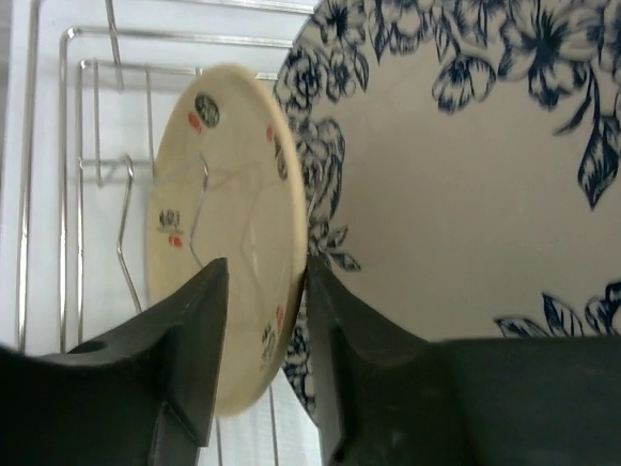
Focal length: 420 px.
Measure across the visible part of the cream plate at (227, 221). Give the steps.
Physical size ≈ 14.7 cm
Edges: (226, 64), (226, 416)
Size in pixels = 416 - 64 = 352 px
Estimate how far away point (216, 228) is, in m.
0.204
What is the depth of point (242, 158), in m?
0.184
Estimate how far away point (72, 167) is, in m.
0.256
